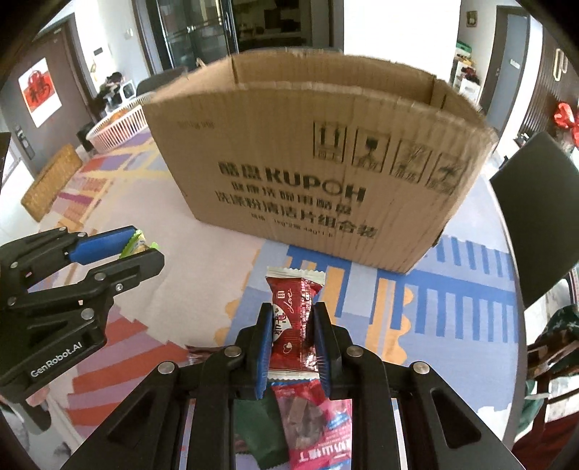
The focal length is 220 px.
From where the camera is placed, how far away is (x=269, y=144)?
11.6 cm

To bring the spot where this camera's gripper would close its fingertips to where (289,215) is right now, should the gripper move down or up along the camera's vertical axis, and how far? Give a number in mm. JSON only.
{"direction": "up", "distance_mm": 62}

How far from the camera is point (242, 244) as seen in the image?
0.217 meters

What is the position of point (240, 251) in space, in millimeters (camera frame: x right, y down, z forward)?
(-51, 2, 213)

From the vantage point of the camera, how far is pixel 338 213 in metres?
0.146

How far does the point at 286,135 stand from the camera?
4.19 inches

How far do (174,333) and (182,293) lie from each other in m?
0.041

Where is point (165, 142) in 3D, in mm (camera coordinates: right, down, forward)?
(-98, -82, 137)

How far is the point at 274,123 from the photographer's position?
102mm

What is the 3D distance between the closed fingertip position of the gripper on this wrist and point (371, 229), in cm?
7.5

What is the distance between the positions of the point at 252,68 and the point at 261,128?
16.1 cm

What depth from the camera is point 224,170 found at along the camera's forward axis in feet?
0.481

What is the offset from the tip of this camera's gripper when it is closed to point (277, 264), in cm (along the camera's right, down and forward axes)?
(-1.5, -2.3, 7.4)

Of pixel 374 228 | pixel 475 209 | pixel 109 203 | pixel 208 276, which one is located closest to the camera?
pixel 374 228

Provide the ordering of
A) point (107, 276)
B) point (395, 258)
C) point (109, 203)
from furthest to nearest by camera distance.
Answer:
1. point (109, 203)
2. point (395, 258)
3. point (107, 276)

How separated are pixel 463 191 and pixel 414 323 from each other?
120mm

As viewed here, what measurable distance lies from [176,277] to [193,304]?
38mm

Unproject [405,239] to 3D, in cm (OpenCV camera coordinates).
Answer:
(7.9, -0.6, 14.2)

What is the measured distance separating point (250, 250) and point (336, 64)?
0.207 meters

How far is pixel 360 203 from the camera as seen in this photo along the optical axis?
131mm

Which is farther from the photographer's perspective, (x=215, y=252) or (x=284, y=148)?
(x=215, y=252)

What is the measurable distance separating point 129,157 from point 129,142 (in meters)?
0.108

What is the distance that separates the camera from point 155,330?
0.567 ft

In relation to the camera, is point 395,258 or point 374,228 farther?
point 395,258

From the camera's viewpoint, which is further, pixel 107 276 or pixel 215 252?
pixel 215 252

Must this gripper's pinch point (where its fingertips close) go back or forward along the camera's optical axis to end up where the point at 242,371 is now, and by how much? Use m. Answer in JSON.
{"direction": "back", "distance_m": 0.060}

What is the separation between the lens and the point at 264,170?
13.4cm
